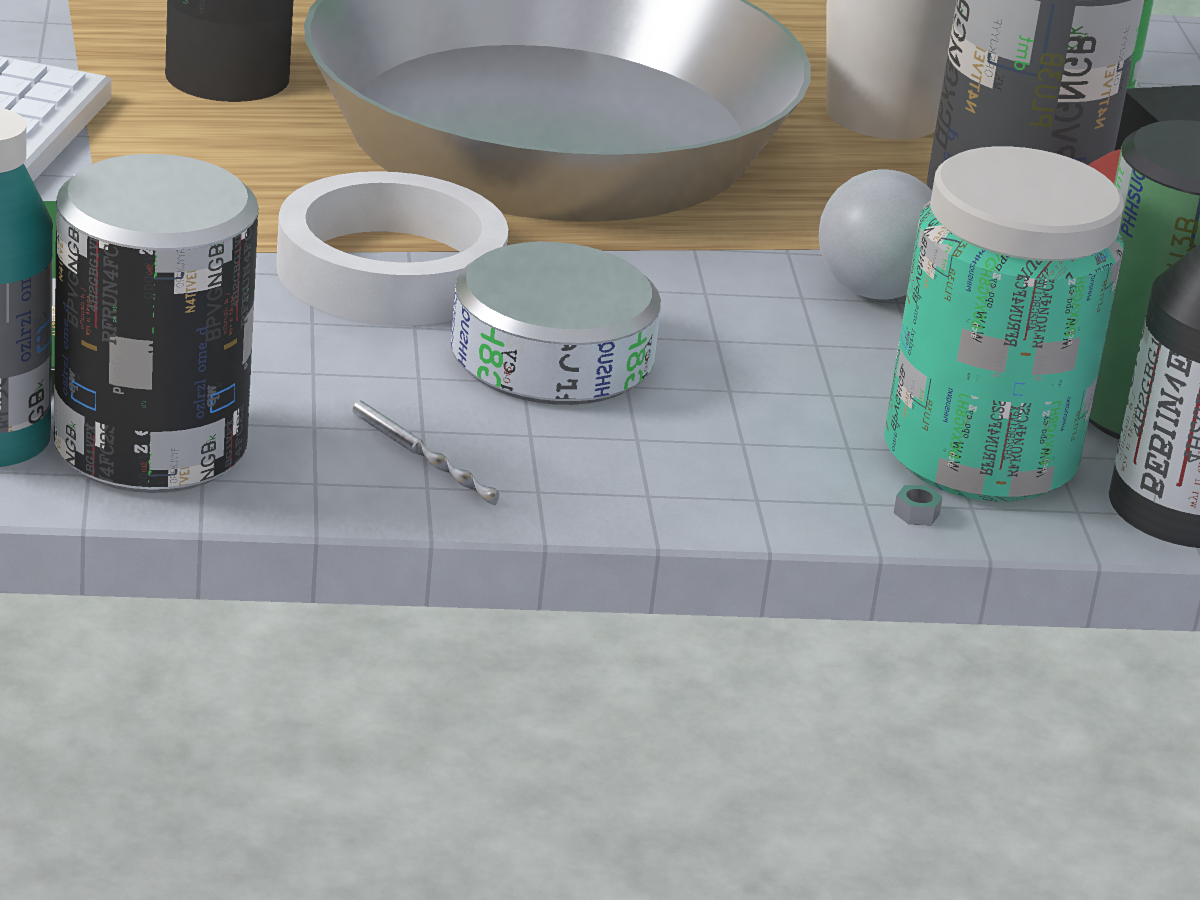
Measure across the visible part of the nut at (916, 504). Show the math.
Physical size ≈ 1.8 cm
Edges: (895, 501), (940, 509)
Size in the image = √((940 − 895)² + (509 − 501)²) = 46 px
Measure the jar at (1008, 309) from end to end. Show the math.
Physical size ≈ 14.0 cm
Edges: (977, 499), (1035, 149)
Size in the image = √((1035 − 977)² + (499 − 149)²) = 355 px
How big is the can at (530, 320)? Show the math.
Physical size ≈ 8.4 cm
Edges: (453, 313), (657, 333)
Size in the image = √((657 − 453)² + (333 − 313)²) = 205 px
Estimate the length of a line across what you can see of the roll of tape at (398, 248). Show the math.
Physical size ≈ 8.8 cm
Edges: (277, 241), (483, 253)
Size in the image = √((483 − 277)² + (253 − 241)²) = 206 px
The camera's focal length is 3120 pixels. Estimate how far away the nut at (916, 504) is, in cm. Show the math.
Depth = focal length × physical size ÷ size in the image = 3120 × 1.8 ÷ 46 = 122.1 cm
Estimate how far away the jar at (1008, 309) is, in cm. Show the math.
Depth = focal length × physical size ÷ size in the image = 3120 × 14.0 ÷ 355 = 123.0 cm
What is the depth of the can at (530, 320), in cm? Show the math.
Depth = focal length × physical size ÷ size in the image = 3120 × 8.4 ÷ 205 = 127.8 cm
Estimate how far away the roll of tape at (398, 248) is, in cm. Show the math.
Depth = focal length × physical size ÷ size in the image = 3120 × 8.8 ÷ 206 = 133.3 cm
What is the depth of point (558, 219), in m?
1.413
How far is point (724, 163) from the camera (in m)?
1.419
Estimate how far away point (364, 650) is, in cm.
266.5
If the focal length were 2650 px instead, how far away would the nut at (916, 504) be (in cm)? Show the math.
Depth = focal length × physical size ÷ size in the image = 2650 × 1.8 ÷ 46 = 103.7 cm
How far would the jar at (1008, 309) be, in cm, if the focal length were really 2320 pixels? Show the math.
Depth = focal length × physical size ÷ size in the image = 2320 × 14.0 ÷ 355 = 91.5 cm
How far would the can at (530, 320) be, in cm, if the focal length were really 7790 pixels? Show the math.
Depth = focal length × physical size ÷ size in the image = 7790 × 8.4 ÷ 205 = 319.2 cm
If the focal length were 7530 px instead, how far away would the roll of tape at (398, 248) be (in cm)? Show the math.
Depth = focal length × physical size ÷ size in the image = 7530 × 8.8 ÷ 206 = 321.7 cm
